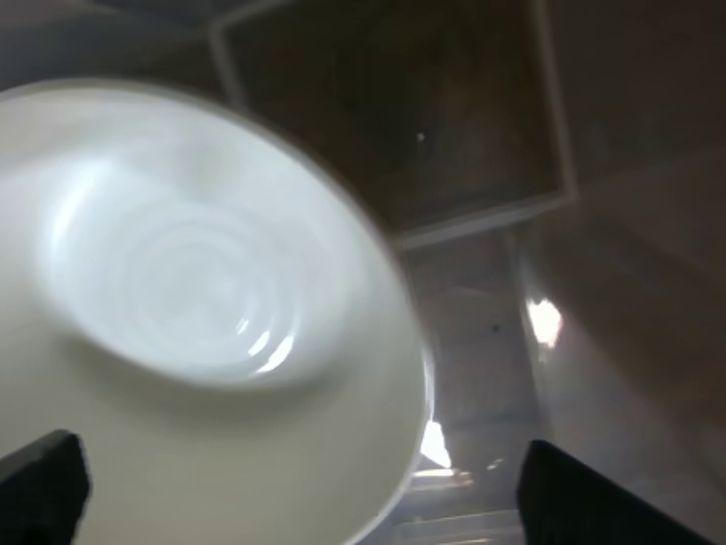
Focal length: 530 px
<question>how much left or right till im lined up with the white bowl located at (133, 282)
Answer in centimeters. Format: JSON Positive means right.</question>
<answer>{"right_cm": -4.8}</answer>
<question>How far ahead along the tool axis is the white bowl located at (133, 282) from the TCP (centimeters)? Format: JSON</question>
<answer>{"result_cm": 6.7}</answer>
